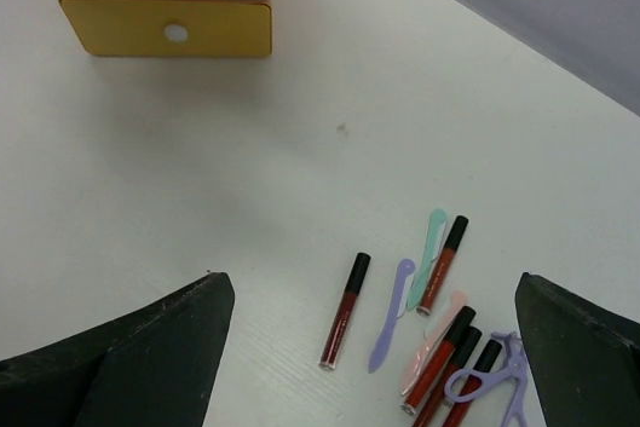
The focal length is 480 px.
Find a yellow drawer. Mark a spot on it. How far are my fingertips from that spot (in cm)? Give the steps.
Where the fingertips would meet: pixel (370, 284), depth ≈ 14.9 cm
Yellow drawer: pixel (113, 26), depth ≈ 44.7 cm
Forward = object depth − fingertip depth = 44.7 − 14.9 = 29.8 cm
Right of the fingertips ≈ -24.4 cm
Down from the fingertips ≈ -20.2 cm
Distance = √(forward² + right² + down²) = √(29.8² + (-24.4)² + (-20.2)²) = 43.5 cm
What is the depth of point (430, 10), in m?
0.586
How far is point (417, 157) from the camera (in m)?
0.489
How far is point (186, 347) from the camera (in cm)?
11.5
